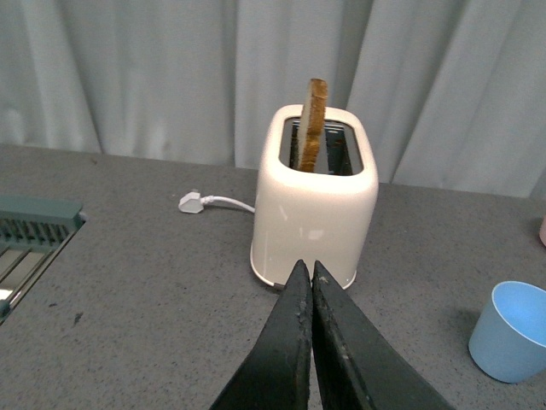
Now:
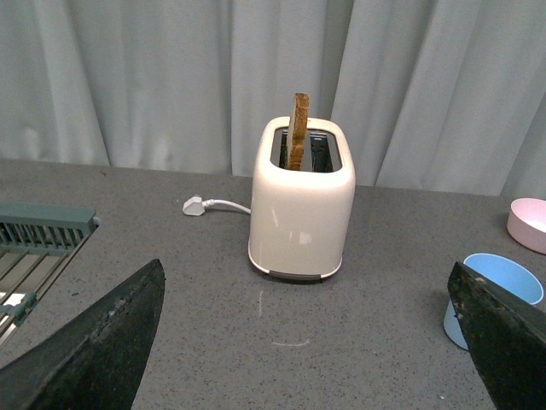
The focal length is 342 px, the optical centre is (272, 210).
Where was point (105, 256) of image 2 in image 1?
[90, 259]
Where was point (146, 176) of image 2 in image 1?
[140, 166]
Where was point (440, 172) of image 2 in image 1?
[465, 170]
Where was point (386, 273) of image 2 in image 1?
[405, 287]
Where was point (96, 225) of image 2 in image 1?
[83, 221]
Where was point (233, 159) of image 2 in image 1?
[236, 149]
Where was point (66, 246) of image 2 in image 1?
[51, 242]
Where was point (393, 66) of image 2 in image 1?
[421, 49]
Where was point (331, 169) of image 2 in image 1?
[350, 170]
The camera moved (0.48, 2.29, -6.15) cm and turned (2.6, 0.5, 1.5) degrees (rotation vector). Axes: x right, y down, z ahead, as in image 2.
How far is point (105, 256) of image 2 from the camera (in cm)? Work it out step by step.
Match in image 1: (90, 259)
Lens distortion: small
Corrected for the turn = (90, 259) rotated by (-2.6, -0.5, -1.5) degrees = (86, 280)
Parallax in y = 280 - 256 = 24 px
Pixels from centre = 280 - 210 = 70 px
Depth = (focal length × move down - pixels from centre × move ahead) / parallax = (342 × 2.29 - 70 × (-6.15)) / 24 = (783.18 - (-430.5)) / 24 = 1213.68 / 24 = 50.6 cm
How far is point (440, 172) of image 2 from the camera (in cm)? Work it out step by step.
Match in image 1: (465, 170)
Lens distortion: small
Corrected for the turn = (465, 170) rotated by (-2.6, -0.5, -1.5) degrees = (459, 181)
Parallax in x = 459 - 440 = 19 px
Pixels from centre = 459 - 272 = 187 px
Depth = (focal length × move right - pixels from centre × move ahead) / parallax = (342 × 0.48 - 187 × (-6.15)) / 19 = (164.16 - (-1150.05)) / 19 = 1314.21 / 19 = 69.2 cm
